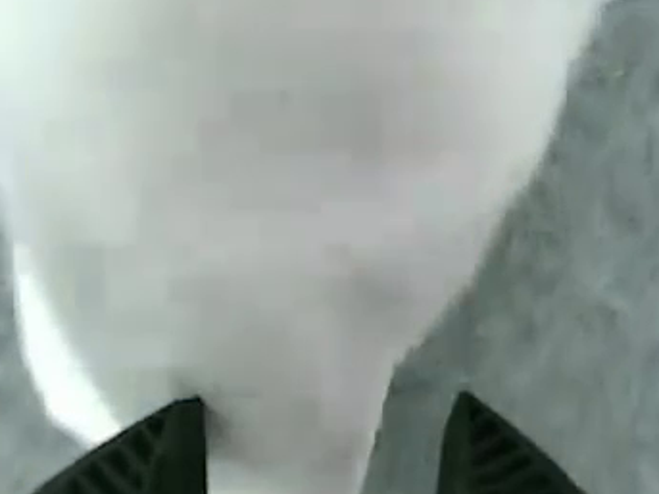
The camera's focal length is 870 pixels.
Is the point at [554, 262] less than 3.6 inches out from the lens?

Nope

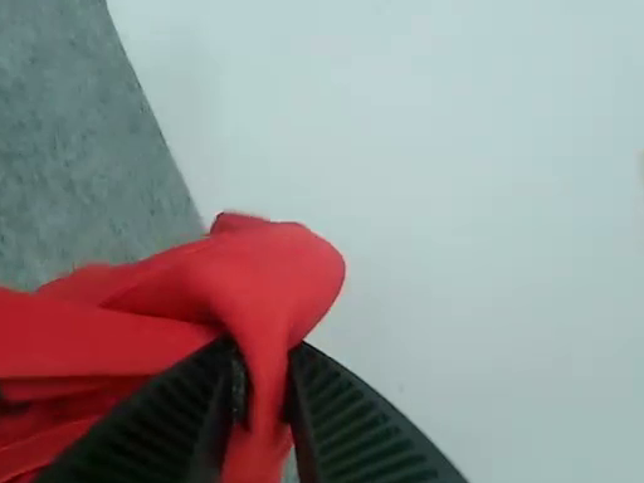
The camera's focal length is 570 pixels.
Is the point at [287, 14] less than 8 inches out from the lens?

Nope

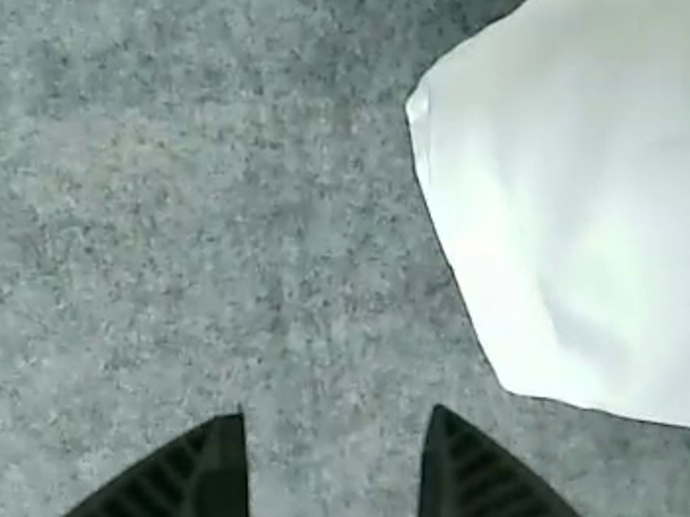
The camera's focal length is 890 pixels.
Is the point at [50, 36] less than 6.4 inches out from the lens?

Nope

